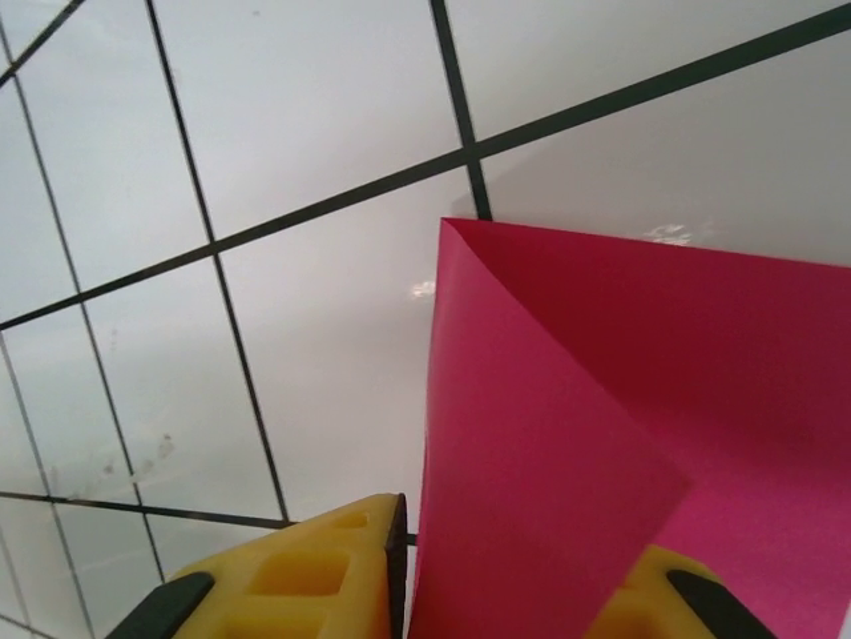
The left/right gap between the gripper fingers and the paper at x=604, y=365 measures 3.4 cm to the right.
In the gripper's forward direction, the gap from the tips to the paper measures 2.4 cm.
